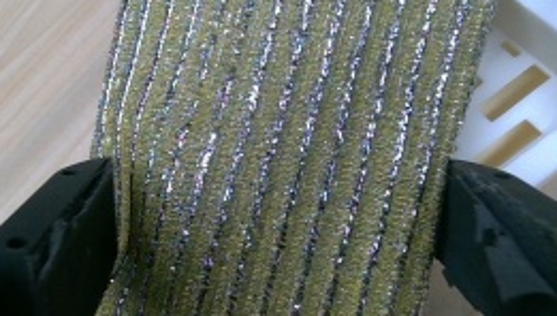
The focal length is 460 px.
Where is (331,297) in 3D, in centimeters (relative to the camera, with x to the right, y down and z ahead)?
(1.0, 2.6, 8.7)

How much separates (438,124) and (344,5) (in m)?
0.029

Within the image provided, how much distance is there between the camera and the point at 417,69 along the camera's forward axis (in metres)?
0.089

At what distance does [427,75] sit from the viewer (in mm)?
89

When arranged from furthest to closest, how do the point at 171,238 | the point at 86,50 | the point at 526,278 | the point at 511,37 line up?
the point at 86,50
the point at 511,37
the point at 171,238
the point at 526,278

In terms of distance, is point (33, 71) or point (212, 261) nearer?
point (212, 261)

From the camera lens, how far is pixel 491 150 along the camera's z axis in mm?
116

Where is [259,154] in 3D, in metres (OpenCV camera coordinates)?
(-0.004, -0.001, 0.090)

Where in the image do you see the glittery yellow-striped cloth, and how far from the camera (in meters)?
[297, 154], 0.090 meters

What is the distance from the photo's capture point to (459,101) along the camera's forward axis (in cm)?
8.9

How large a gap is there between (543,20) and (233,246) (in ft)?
0.271

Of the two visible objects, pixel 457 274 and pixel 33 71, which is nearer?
pixel 457 274

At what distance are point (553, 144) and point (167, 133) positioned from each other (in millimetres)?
86

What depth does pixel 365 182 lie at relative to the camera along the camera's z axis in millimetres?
89

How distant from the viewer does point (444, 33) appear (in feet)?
0.294

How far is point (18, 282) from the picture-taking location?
0.201 feet

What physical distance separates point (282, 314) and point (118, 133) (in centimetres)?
4.9

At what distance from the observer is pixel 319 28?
91 mm
